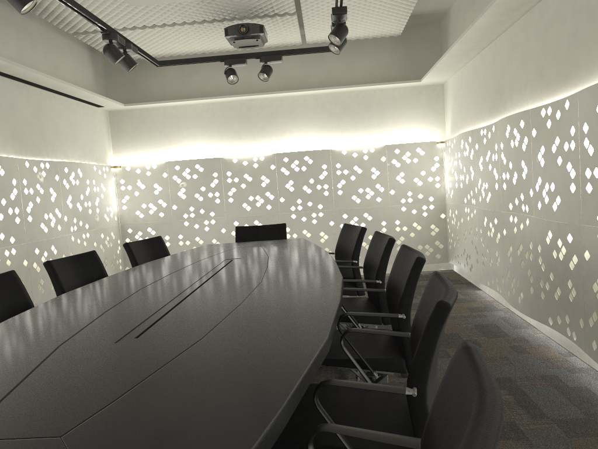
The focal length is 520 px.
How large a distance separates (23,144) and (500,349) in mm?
3803

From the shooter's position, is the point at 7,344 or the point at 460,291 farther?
the point at 460,291

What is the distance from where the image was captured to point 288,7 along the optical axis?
423 centimetres

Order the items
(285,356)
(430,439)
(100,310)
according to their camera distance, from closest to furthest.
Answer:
1. (430,439)
2. (285,356)
3. (100,310)

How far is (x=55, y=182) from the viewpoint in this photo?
446 cm

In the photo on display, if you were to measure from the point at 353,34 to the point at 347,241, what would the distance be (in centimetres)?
253

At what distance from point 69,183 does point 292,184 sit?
2210mm

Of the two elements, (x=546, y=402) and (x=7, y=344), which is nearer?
(x=7, y=344)

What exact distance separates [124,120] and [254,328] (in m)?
4.90

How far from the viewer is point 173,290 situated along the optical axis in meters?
2.15

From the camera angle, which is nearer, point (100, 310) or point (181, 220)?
point (100, 310)

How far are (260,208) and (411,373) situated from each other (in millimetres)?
4457

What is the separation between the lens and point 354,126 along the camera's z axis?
566 centimetres

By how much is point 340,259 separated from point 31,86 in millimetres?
2930

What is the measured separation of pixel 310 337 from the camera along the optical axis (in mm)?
1357

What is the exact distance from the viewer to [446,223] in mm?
5549

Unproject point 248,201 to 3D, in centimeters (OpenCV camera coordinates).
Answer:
(-55, -25, 564)

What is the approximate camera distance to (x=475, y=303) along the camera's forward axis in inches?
165

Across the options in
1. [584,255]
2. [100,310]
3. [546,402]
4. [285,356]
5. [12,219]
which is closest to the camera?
[285,356]

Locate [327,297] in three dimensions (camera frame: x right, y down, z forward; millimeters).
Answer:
(100, 255, 1819)

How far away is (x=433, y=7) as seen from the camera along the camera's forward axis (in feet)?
16.5

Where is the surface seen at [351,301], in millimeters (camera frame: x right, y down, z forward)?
(293, 431, 2905)

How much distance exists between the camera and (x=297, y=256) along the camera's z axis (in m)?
2.89
